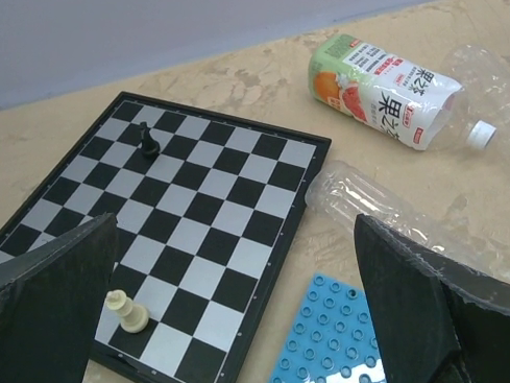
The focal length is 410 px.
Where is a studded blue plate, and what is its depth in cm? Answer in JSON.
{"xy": [330, 361], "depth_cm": 33.8}
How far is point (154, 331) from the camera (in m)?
0.368
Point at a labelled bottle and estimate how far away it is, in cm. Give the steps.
Position in the image: (413, 104)
Opposite edges: (309, 61), (491, 138)
Span in pixels = √((491 − 309)² + (138 − 61)²) = 198 px
Real span ≈ 22.6 cm
Depth = focal length × real span / span in pixels = 410 × 22.6 / 198 = 46.8 cm
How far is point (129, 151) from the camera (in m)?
0.513
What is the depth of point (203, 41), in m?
0.665
